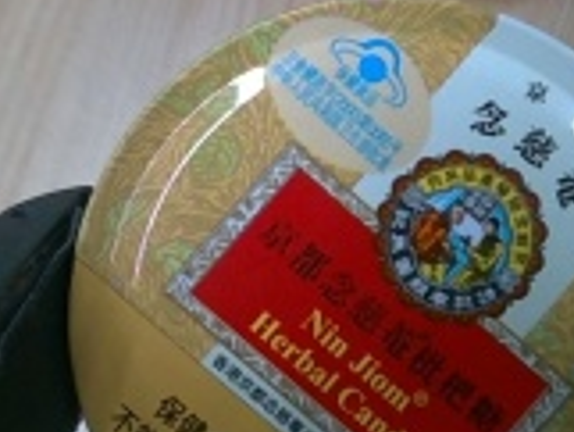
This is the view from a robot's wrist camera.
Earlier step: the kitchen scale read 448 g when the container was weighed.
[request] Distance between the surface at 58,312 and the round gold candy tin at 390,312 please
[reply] 0.034 m
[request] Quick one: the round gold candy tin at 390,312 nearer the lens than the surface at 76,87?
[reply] yes
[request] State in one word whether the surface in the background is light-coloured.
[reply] Yes
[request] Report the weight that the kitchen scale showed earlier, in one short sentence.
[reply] The scale showed 448 g.
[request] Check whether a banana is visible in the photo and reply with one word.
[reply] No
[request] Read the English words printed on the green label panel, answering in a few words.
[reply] The panel is red: "Nin Jiom Herbal Can..."
